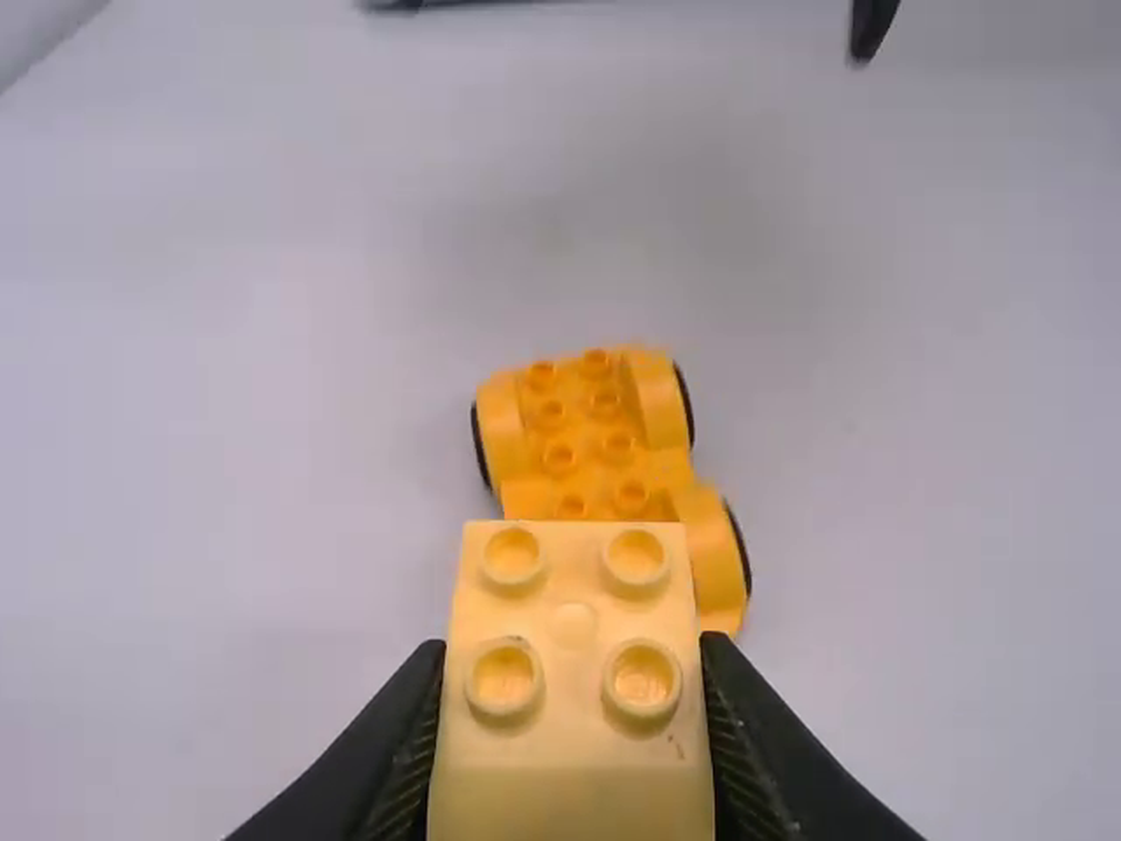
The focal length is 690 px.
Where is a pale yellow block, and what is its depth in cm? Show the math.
Location: (573, 736)
Edges: (445, 680), (701, 680)
Size in pixels = 701 - 445 = 256 px
Physical size ~ 3.1 cm
Distance = focal length * physical size / size in pixels = 690 * 3.1 / 256 = 8.4 cm
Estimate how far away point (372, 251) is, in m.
0.286
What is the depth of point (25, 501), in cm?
22.4
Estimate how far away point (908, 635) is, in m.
0.170
